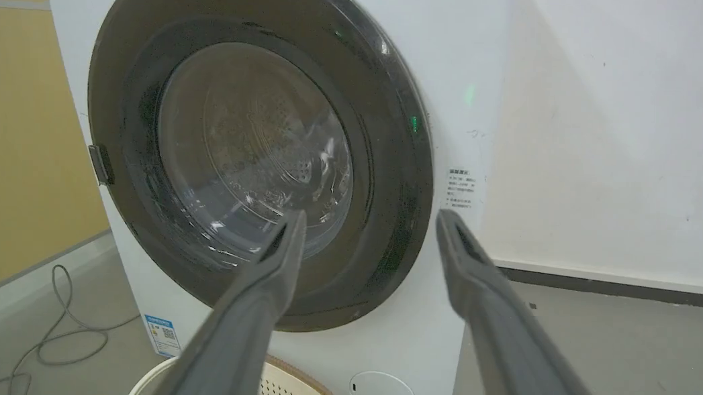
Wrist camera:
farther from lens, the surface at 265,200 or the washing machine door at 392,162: the surface at 265,200
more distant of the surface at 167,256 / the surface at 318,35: the surface at 167,256
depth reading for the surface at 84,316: 0.850 m
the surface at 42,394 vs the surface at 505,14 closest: the surface at 505,14
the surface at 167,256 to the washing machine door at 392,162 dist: 0.382 m
